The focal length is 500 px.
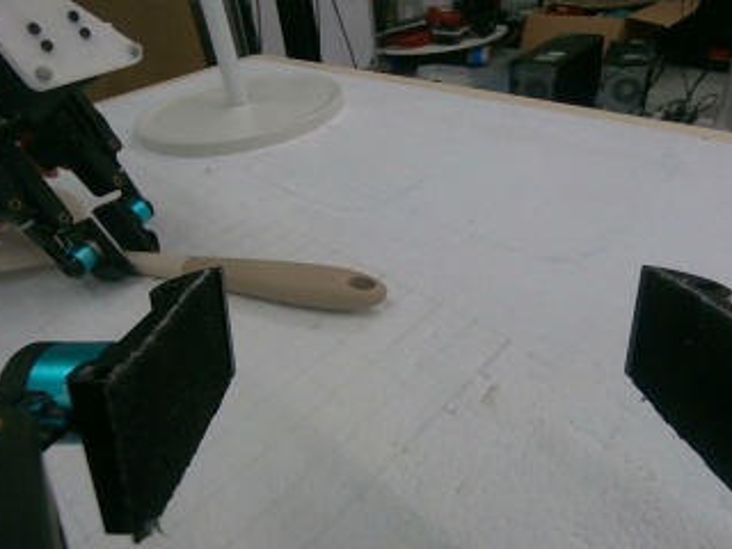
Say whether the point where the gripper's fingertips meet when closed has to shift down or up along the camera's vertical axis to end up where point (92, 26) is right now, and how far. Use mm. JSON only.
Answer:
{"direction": "up", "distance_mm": 117}

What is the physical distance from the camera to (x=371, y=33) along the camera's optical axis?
242.8 cm

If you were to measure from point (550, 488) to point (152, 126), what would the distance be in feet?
1.526

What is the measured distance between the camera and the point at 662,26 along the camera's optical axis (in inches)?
82.76

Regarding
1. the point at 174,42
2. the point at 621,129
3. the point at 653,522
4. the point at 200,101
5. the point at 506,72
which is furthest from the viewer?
the point at 506,72

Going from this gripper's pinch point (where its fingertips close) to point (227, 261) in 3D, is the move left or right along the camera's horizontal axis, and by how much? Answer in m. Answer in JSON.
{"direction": "left", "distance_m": 0.085}

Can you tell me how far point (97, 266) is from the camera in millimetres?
275

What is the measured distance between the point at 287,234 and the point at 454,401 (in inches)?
6.38

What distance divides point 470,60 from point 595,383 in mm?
2968

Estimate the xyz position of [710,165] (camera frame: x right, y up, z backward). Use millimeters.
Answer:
(227, 72, -320)

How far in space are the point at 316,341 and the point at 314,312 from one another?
21mm

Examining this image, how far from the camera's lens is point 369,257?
28.2 cm

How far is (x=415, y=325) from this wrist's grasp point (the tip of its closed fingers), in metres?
0.122

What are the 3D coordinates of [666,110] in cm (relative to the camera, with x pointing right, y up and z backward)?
(118.2, 64.3, -191.4)

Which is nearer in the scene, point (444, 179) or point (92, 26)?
point (92, 26)

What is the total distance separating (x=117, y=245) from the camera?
29.5 cm

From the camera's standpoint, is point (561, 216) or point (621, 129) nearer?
point (561, 216)

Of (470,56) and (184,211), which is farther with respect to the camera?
(470,56)

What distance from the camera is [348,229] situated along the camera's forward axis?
0.308 m

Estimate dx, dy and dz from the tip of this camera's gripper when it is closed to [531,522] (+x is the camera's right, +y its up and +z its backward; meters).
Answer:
(0.041, -0.072, -0.043)

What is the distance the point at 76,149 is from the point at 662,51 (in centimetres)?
258.2

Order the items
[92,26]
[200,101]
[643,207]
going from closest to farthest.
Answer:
[92,26] → [643,207] → [200,101]

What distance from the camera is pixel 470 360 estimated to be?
21.1 cm

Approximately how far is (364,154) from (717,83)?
7.956 ft

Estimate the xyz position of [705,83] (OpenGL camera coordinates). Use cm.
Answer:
(149.2, 83.9, -213.2)

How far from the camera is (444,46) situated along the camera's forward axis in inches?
107.79

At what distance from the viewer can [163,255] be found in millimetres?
287
